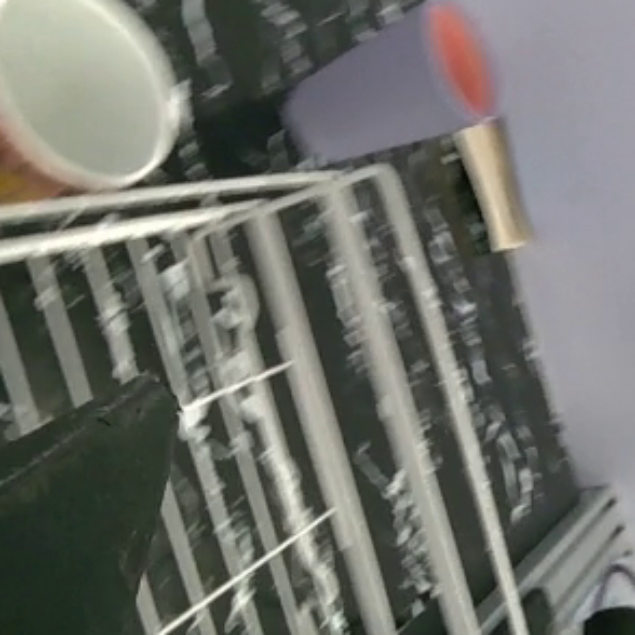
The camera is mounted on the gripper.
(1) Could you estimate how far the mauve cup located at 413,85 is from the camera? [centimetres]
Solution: Around 52 cm.
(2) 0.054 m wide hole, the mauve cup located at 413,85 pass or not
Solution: nope
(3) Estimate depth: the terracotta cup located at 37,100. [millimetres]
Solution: Close to 321 mm.
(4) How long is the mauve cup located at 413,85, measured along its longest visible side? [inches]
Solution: Looks like 6 in.
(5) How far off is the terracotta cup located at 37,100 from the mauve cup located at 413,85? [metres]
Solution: They're about 0.25 m apart.
